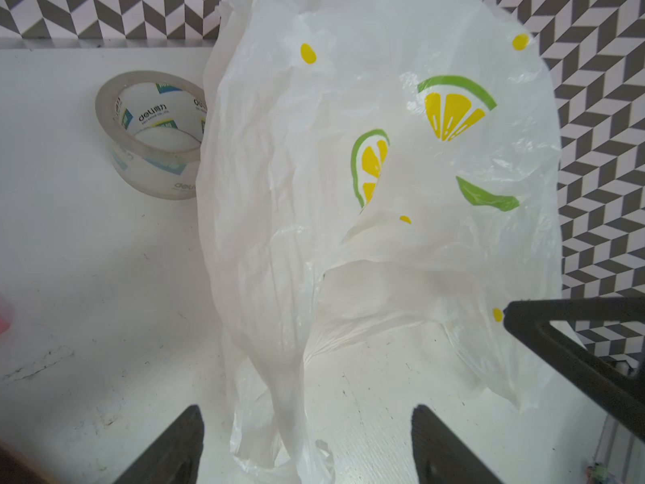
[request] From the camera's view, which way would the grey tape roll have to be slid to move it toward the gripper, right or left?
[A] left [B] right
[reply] [B]
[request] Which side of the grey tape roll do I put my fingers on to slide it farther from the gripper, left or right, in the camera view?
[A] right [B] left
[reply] [A]
